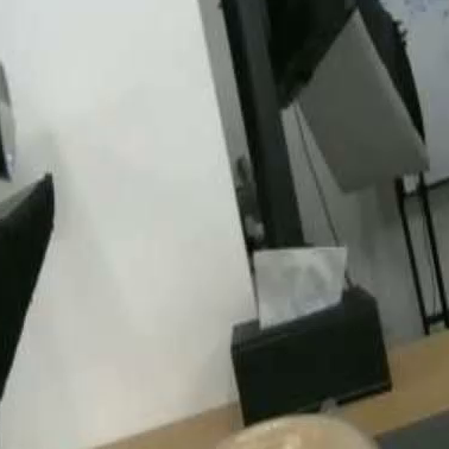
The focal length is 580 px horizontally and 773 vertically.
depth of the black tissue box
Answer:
74.6 cm
